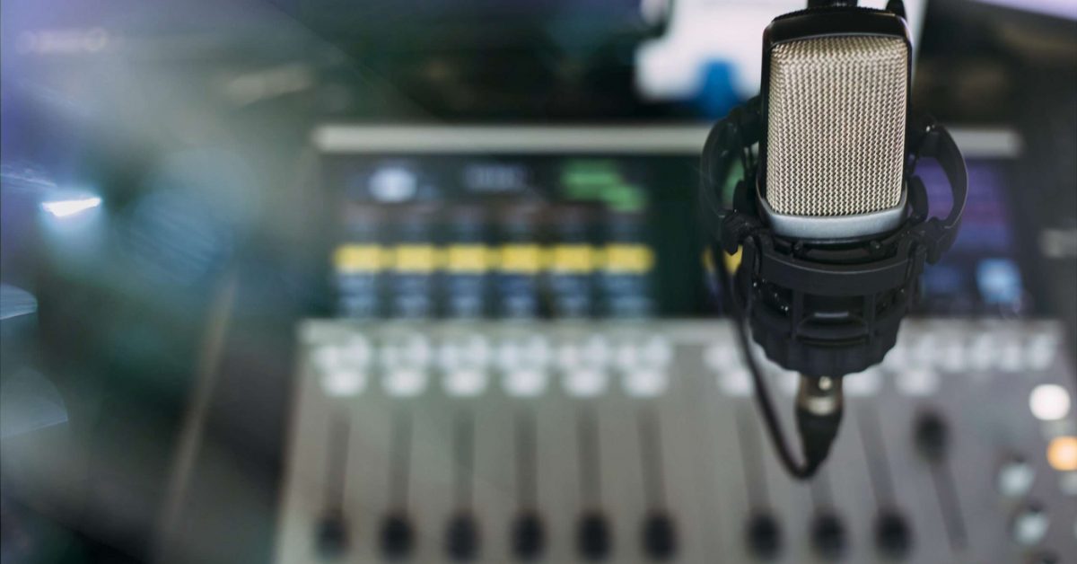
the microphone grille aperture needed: 5.1 centimeters.
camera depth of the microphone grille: 59.5 centimeters.
